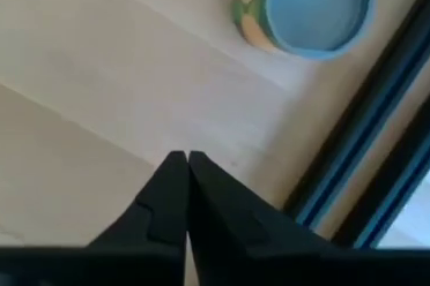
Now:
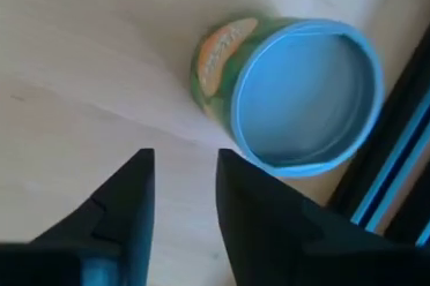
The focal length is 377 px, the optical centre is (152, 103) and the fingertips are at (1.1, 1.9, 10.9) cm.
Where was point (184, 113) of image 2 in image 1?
[229, 38]
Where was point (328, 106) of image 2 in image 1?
[337, 9]
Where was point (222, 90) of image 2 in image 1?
out of view
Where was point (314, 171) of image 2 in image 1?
[327, 55]
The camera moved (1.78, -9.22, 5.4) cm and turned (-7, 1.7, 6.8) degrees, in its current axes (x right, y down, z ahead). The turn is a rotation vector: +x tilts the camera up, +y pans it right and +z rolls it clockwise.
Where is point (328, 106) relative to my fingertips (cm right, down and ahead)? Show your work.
Match in image 1: (337, 9)
Lens distortion: small
Corrected for the turn = (337, 9) rotated by (7, -1.7, -6.8) degrees = (315, -62)
Shift in y = -62 − 106 = -168 px
Pixels from centre = -62 − 103 = -165 px
Depth = (focal length × move down − pixels from centre × move ahead) ÷ shift = (377 × (-9.22) − (-165) × 5.4) ÷ (-168) = (-3475.94 − (-891)) ÷ (-168) = -2584.94 ÷ (-168) = 15.4 cm
Right of the camera = (x − centre x) × depth ÷ focal length = (328 − 152) × 15.4 ÷ 377 = 7.2 cm
Down from the camera = (y − centre y) × depth ÷ focal length = (106 − 103) × 15.4 ÷ 377 = 0.1 cm
From the fingertips = (right, down, depth) − fingertips = (7.2, 0.1, 15.4) − (1.1, 1.9, 10.9) = (6.1, -1.8, 4.5) cm
If I closed now, would that point be between the fingertips? no
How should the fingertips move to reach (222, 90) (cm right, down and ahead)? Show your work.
Match in image 1: out of view, so can't triangulate
Estimated depth ≈ 14.9 cm
Right of the camera = (x − centre x) × depth ÷ focal length = (222 − 152) × 14.9 ÷ 377 = 2.8 cm
Down from the camera = (y − centre y) × depth ÷ focal length = (90 − 103) × 14.9 ÷ 377 = -0.5 cm
From the fingertips = (right, down, depth) − fingertips = (2.8, -0.5, 14.9) − (1.1, 1.9, 10.9) = (1.7, -2.4, 4.0) cm
If I closed now, would that point be between the fingertips? no
